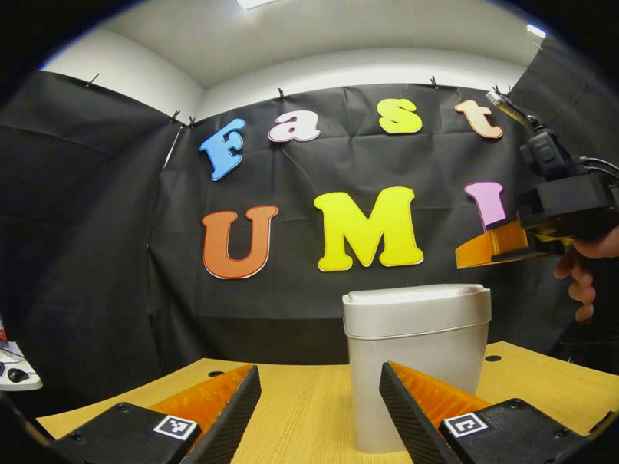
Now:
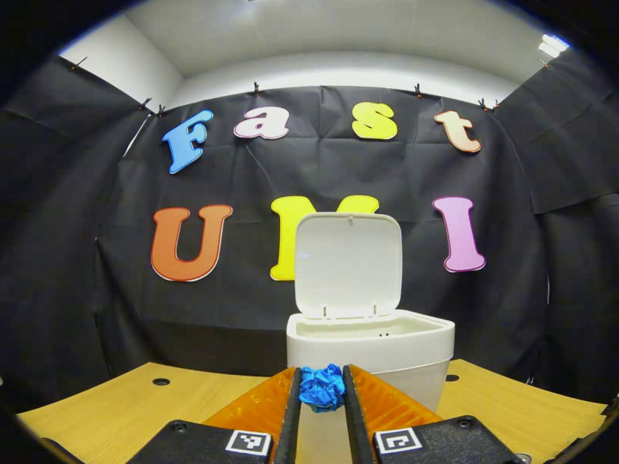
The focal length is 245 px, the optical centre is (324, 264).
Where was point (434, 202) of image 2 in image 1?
[466, 188]
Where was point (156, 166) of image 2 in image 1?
[198, 174]
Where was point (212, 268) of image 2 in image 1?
[262, 264]
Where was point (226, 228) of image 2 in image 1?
[273, 227]
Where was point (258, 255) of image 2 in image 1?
[306, 249]
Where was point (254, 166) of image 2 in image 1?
[292, 167]
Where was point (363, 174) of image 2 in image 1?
[396, 167]
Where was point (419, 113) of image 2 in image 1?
[439, 105]
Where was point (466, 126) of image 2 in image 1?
[486, 113]
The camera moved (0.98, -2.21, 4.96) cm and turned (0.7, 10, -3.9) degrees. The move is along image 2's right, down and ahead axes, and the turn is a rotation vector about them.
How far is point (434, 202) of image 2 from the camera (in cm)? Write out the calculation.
Match in image 1: (466, 188)
Lens distortion: too large to triangulate
Depth by eye: about 72.0 cm
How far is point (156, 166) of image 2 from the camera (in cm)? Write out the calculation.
Match in image 1: (198, 174)
Lens distortion: too large to triangulate
Depth by eye: about 69.8 cm
